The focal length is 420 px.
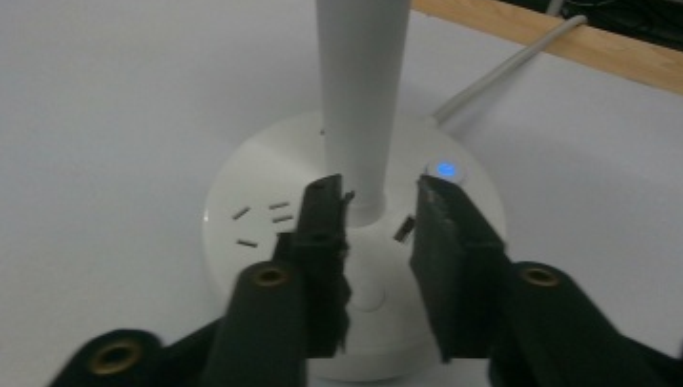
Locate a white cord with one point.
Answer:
(508,63)

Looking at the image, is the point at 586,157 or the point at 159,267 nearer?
the point at 159,267

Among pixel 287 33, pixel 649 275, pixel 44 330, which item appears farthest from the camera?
pixel 287 33

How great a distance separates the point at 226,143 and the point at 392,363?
0.144 metres

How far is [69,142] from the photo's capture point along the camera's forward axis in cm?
22.0

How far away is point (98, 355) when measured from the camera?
2.38 inches

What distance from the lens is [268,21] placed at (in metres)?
0.302

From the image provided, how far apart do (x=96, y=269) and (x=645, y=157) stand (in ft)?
0.908

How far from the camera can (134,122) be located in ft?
0.757

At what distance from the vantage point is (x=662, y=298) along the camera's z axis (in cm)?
17.1

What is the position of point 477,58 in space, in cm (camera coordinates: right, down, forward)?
(9.2, -9.2, 28.0)

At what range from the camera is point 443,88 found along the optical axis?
0.844ft

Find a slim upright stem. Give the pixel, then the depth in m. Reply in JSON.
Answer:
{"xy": [361, 77], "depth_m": 0.107}

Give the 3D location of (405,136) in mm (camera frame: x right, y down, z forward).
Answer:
(29, -26, 186)

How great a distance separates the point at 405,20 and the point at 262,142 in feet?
0.320

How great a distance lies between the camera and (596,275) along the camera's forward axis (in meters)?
0.177

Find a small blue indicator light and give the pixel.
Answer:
(447, 168)

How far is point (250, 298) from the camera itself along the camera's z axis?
0.068 meters

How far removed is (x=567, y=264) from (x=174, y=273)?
16.8cm

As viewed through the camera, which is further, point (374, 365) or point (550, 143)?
point (550, 143)
